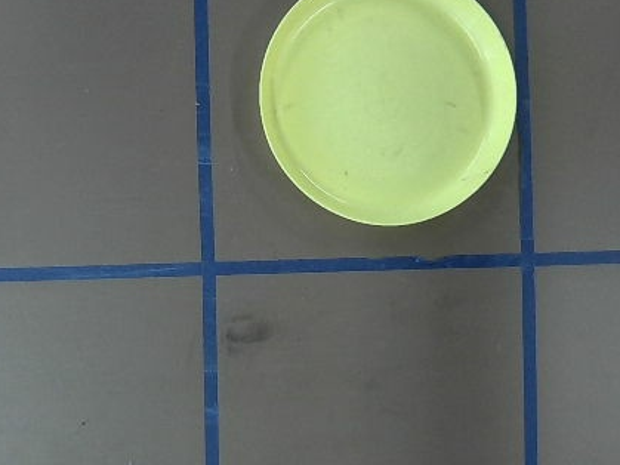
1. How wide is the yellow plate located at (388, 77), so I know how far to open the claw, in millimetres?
About 185 mm.
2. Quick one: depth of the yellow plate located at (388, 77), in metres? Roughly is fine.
About 0.50 m.
